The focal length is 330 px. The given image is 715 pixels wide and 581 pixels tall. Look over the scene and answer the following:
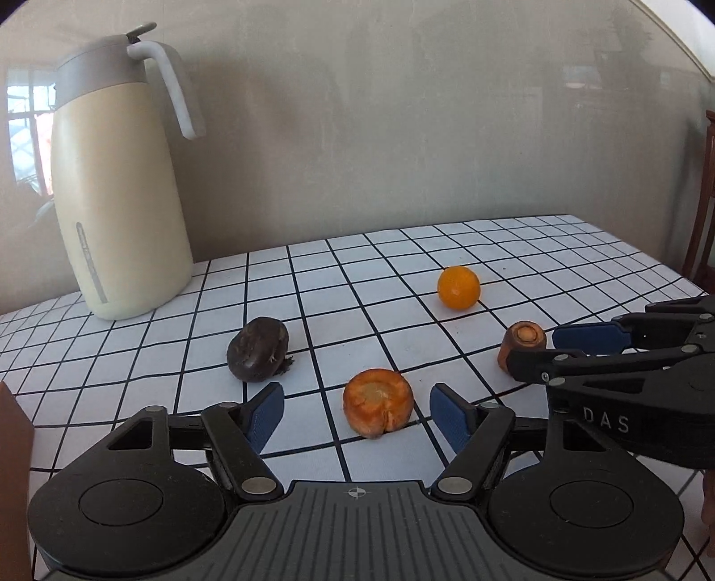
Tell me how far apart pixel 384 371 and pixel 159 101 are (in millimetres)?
361

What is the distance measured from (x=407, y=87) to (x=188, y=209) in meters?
0.31

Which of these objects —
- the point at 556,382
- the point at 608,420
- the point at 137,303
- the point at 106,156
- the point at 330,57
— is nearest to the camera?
the point at 608,420

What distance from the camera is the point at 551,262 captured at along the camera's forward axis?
1.070 feet

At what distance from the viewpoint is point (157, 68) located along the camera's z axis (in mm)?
234

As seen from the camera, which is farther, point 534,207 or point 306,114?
point 534,207

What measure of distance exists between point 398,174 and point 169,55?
310 mm

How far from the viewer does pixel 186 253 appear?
0.31 meters

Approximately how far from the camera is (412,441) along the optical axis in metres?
0.16

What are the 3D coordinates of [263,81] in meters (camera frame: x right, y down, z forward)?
(-0.109, -0.263, 0.310)

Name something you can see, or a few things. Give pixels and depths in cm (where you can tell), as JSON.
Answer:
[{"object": "white tabletop", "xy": [559, 250], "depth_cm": 35.2}, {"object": "brown box", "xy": [14, 443]}, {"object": "cream insulated jug", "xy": [119, 197], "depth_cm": 21.7}, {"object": "bright orange carrot chunk", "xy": [379, 408], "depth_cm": 15.5}]

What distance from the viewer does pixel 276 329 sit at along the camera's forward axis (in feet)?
0.65

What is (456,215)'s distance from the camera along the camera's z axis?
18.14 inches

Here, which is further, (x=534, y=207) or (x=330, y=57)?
(x=534, y=207)

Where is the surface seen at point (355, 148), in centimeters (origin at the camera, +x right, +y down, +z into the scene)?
(-0.2, -19.8, 38.1)

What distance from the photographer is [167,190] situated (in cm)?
26.1

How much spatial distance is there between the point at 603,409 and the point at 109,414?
0.26 metres

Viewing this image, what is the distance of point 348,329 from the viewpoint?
0.24 meters
